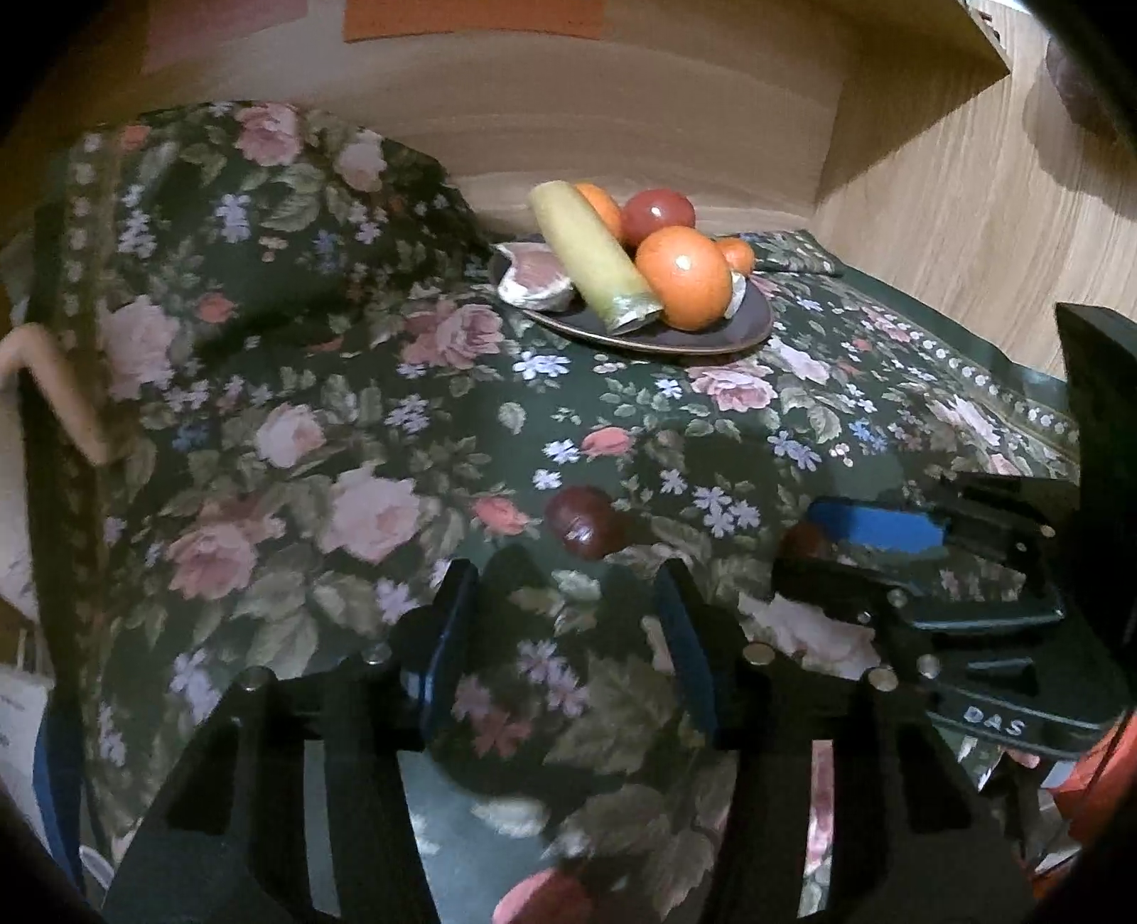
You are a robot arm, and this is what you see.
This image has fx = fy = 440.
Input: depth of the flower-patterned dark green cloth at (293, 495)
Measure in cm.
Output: About 14.7 centimetres.
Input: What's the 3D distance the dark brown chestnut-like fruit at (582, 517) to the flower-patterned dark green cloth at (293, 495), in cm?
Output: About 11.2 centimetres.
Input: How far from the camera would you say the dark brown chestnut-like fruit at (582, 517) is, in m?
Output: About 0.142 metres.
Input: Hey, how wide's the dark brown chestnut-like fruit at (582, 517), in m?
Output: About 0.028 metres.
